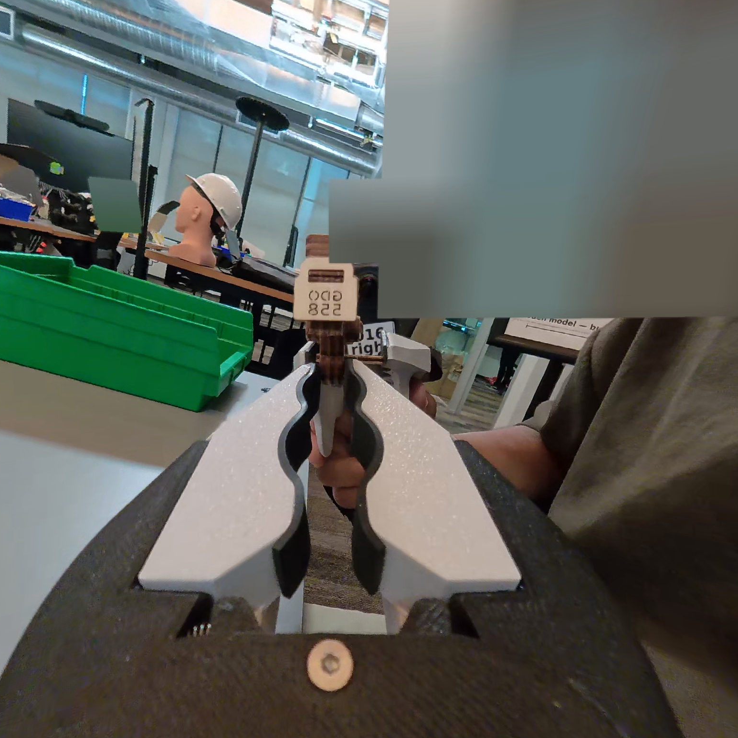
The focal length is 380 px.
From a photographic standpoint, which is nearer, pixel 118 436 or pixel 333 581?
pixel 333 581

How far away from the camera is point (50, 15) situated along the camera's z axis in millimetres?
4306

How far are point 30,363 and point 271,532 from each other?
1.571 feet

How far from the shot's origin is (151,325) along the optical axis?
38.8 cm

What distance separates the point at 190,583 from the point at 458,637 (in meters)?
0.043

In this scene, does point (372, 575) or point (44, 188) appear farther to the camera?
point (44, 188)

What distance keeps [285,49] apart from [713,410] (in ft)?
16.337

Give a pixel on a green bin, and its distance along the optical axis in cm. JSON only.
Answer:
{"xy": [92, 317], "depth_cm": 38.0}

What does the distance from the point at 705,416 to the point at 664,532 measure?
0.062 meters

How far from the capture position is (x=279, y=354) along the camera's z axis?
222.6cm

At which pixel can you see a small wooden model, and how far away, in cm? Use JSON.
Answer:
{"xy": [327, 310], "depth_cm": 12.0}

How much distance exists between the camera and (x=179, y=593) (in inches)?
2.23

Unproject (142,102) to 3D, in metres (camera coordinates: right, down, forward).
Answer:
(-0.643, -0.739, 1.096)

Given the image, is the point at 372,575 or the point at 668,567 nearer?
the point at 372,575

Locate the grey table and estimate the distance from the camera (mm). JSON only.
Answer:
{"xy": [3, 466], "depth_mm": 238}

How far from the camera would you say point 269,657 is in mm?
46

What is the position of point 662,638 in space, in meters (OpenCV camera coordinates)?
(0.136, 0.128, 0.182)

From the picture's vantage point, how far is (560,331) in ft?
2.193

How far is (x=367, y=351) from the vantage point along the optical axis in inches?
11.70

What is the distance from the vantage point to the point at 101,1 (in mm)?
4125

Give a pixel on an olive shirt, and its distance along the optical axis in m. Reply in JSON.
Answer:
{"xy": [672, 490], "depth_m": 0.204}
